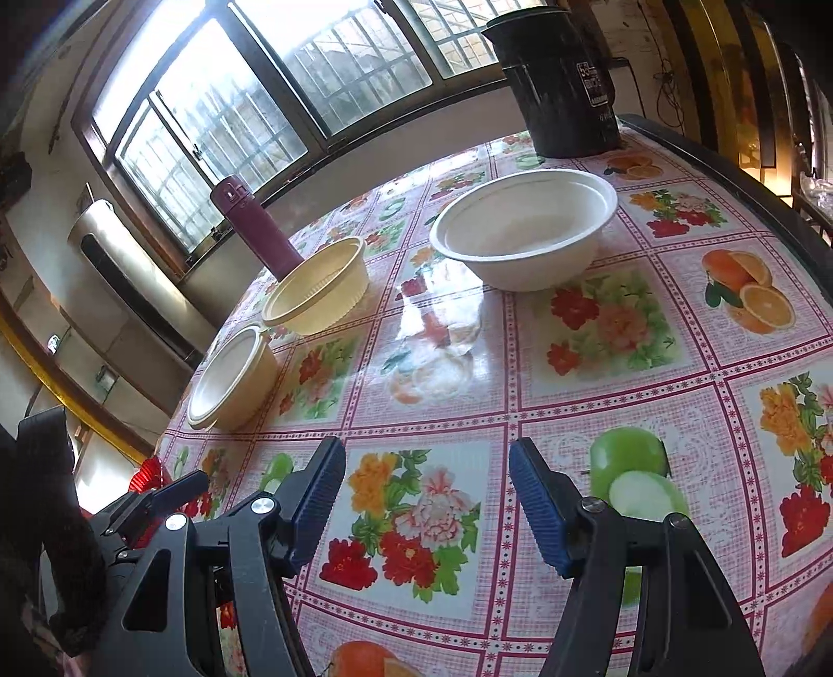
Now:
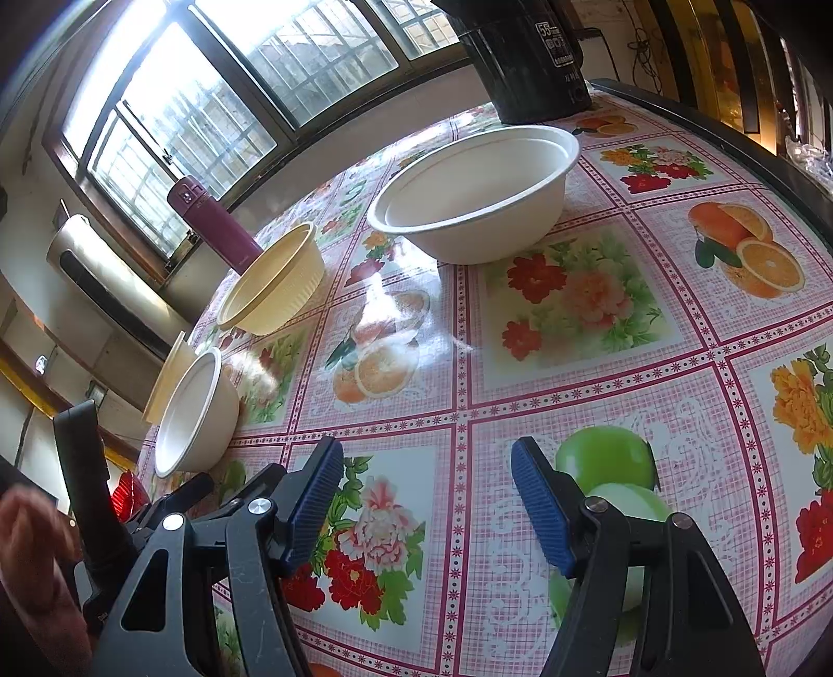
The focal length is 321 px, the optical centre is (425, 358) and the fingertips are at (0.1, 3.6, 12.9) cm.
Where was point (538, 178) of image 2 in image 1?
[581, 225]
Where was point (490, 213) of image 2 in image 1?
[542, 254]
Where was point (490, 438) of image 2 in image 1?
[537, 435]
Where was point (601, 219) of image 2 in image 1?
[629, 260]
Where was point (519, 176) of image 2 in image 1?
[564, 219]
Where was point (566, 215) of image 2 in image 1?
[600, 254]
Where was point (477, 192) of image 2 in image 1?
[526, 229]
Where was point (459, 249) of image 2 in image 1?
[511, 279]
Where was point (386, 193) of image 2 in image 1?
[443, 221]
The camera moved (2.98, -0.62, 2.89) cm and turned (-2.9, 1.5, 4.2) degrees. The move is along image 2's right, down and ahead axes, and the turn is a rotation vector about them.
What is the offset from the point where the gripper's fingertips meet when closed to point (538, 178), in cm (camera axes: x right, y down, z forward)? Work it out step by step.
Same point in image 1: (581, 225)
Lens distortion: too large to triangulate
Depth by eye ≈ 20.7 cm
Right of the camera ≈ 8.7 cm
Down from the camera ≈ -13.8 cm
Offset = (right, down, depth) - fingertips = (8.7, -13.8, 20.7) - (0.1, 3.6, 12.9) = (8.6, -17.4, 7.8) cm
Between the fingers? no
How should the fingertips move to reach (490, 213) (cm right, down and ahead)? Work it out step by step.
Same point in image 1: (542, 254)
Lens distortion: too large to triangulate
Depth by eye ≈ 13.9 cm
Right of the camera ≈ 3.1 cm
Down from the camera ≈ -6.9 cm
Offset = (right, down, depth) - fingertips = (3.1, -6.9, 13.9) - (0.1, 3.6, 12.9) = (3.0, -10.5, 1.0) cm
Between the fingers? no
